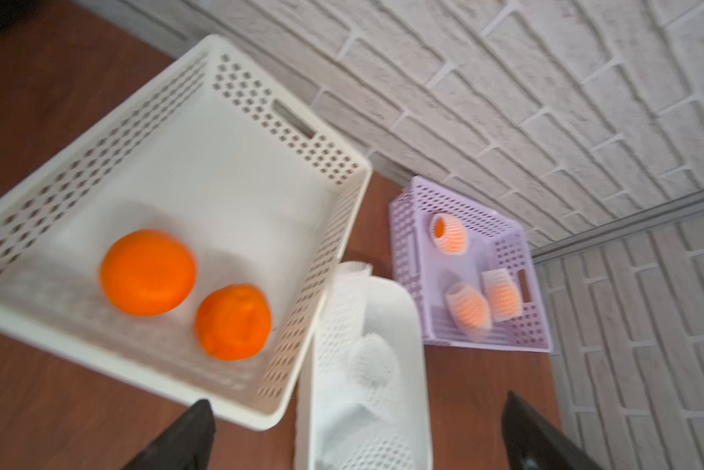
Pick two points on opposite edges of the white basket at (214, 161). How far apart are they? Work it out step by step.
Physical size: about 36.7 cm
Edges: (96, 370), (226, 40)
Size in the image = sqrt((226 - 96)^2 + (370 - 40)^2) = 355 px
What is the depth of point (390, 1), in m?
0.370
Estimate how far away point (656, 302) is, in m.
0.610
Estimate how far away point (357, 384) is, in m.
0.404
